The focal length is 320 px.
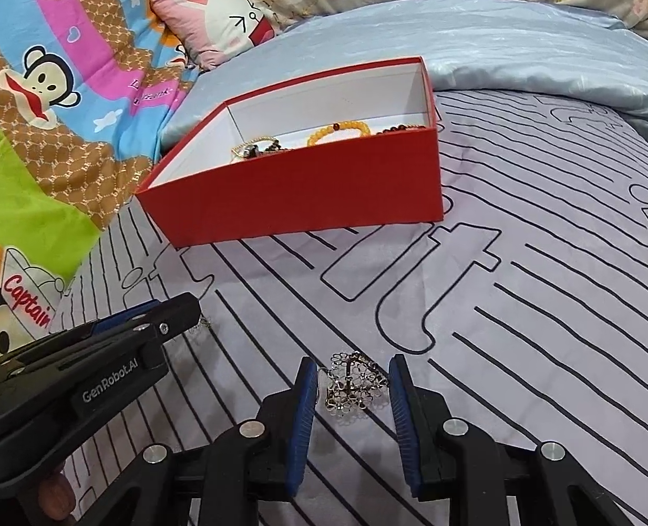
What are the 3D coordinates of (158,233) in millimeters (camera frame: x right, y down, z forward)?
(-173, -33, 310)

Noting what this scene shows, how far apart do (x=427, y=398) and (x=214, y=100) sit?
0.55 m

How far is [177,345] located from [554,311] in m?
0.23

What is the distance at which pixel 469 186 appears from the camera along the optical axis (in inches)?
8.38

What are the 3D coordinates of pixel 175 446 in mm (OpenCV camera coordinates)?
(-88, 102, 151)

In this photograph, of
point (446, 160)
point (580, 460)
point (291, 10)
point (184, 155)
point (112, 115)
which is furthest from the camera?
point (291, 10)

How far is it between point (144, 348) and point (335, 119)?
1.038 feet

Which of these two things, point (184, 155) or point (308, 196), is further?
point (184, 155)

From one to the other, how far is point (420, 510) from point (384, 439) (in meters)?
0.04

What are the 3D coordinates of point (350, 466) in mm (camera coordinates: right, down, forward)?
(10, 89, 123)

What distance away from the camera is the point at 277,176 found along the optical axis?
0.19m

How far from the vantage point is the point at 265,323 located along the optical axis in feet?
0.62

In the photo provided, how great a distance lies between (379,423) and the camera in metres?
0.13

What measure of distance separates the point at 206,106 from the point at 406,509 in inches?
22.15

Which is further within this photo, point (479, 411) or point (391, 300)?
point (391, 300)

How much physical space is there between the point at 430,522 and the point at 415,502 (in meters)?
0.01

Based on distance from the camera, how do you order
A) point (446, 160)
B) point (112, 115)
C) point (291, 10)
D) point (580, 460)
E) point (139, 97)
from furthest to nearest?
point (291, 10) > point (139, 97) > point (112, 115) > point (446, 160) > point (580, 460)

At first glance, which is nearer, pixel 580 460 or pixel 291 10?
pixel 580 460

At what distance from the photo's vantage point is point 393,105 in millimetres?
314

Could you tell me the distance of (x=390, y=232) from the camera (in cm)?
20.5

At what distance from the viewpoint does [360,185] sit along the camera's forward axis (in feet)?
0.62

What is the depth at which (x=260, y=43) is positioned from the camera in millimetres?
896

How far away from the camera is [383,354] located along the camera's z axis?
0.506ft
